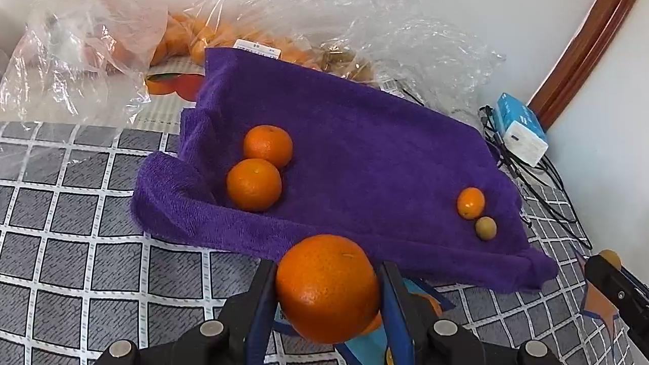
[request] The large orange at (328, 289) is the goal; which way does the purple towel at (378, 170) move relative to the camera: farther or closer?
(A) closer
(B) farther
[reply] A
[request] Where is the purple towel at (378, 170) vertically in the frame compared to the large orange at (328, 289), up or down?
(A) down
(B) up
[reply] B
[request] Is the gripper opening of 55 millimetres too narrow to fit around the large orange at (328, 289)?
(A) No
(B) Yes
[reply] A
